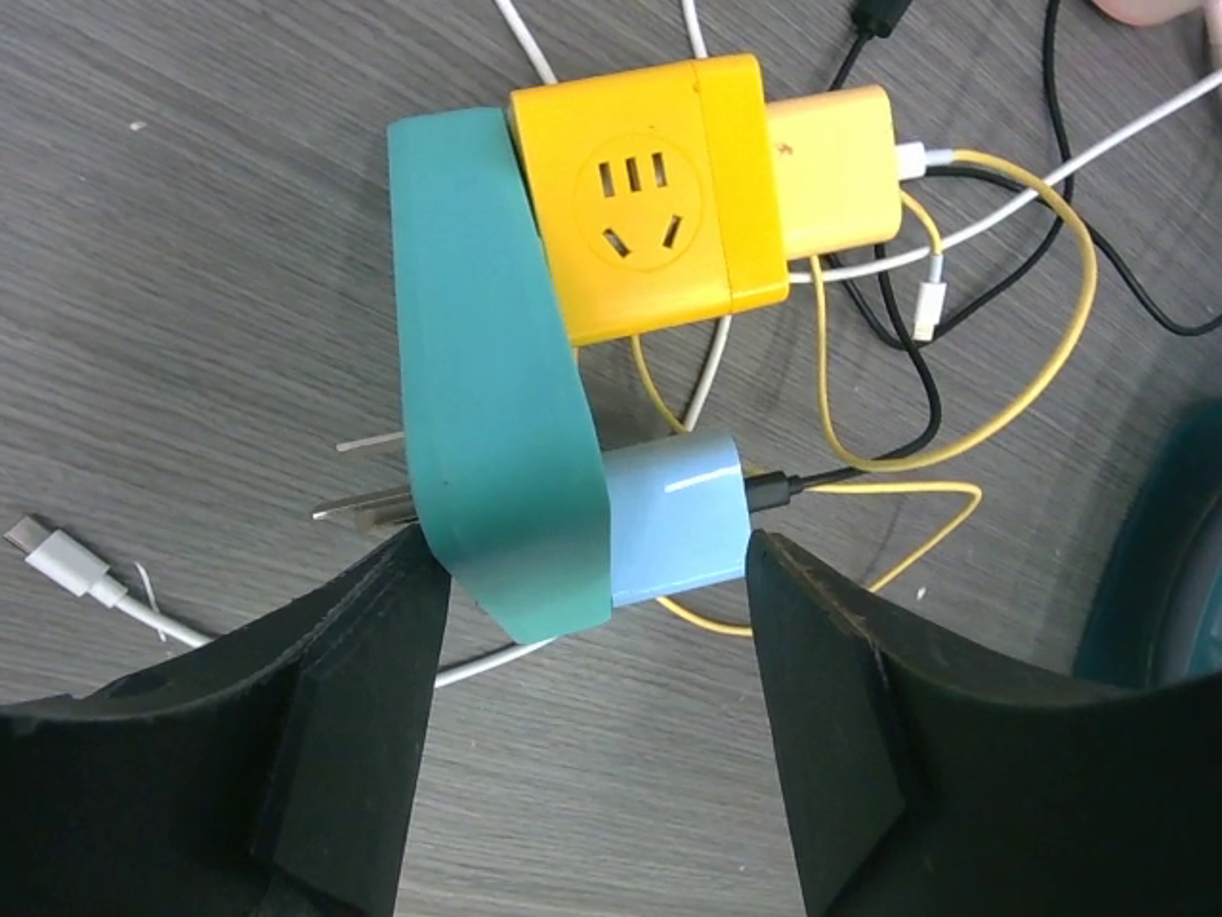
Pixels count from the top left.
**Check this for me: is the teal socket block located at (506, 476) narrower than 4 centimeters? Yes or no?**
Yes.

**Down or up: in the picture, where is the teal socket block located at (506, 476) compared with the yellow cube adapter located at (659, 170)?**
Down.

